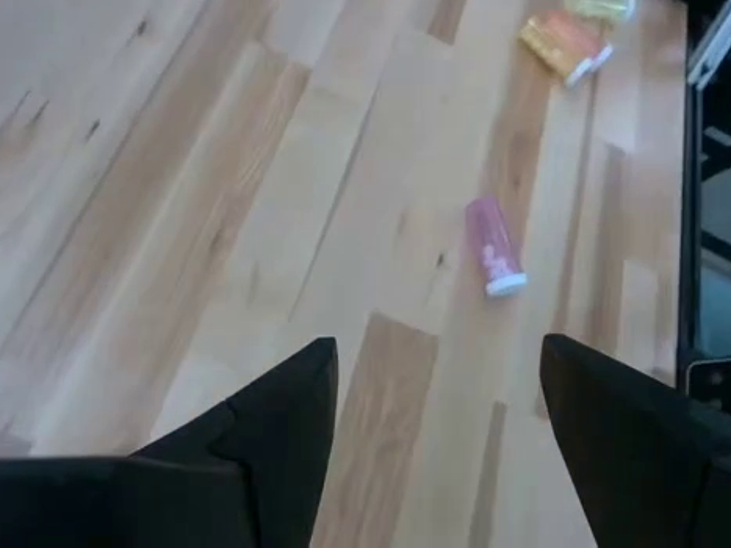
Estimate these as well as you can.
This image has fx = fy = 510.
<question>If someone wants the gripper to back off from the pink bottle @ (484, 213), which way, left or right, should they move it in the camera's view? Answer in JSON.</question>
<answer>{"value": "left"}</answer>
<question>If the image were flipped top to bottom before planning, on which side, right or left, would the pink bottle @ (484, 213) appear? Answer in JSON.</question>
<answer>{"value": "right"}</answer>
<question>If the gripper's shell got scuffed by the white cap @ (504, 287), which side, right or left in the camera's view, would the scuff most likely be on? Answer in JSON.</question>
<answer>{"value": "right"}</answer>
